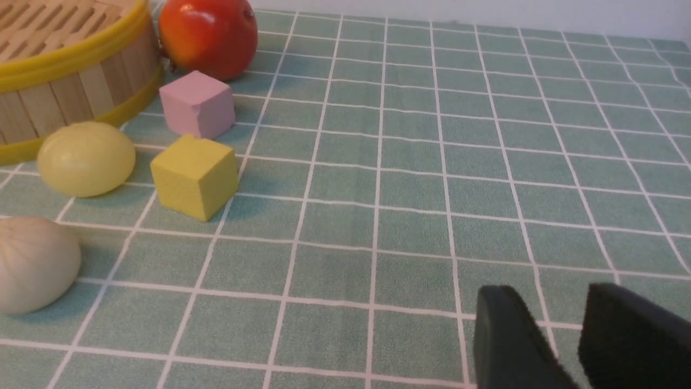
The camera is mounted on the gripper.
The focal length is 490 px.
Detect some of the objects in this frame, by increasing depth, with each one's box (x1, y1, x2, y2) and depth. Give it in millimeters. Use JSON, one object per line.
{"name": "beige round object", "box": [0, 217, 82, 314], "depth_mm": 236}
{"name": "yellow cube", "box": [151, 135, 239, 222], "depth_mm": 278}
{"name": "yellow potato", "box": [37, 122, 136, 197], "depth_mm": 292}
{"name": "yellow wooden basket", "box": [0, 0, 164, 166], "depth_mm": 310}
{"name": "pink cube", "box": [160, 71, 236, 139], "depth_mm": 334}
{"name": "red apple", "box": [158, 0, 258, 82], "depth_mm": 373}

